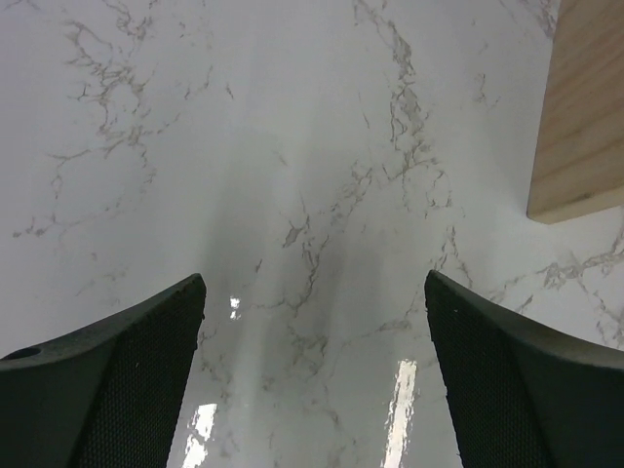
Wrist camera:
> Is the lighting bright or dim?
The lighting is fairly dim, with a few bright reflections.
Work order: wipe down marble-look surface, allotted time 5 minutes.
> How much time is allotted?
5 minutes
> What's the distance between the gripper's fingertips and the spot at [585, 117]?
147 mm.
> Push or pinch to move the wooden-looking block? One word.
Push
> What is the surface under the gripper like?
The gripper is over a pale, marble-patterned surface with grey veins.
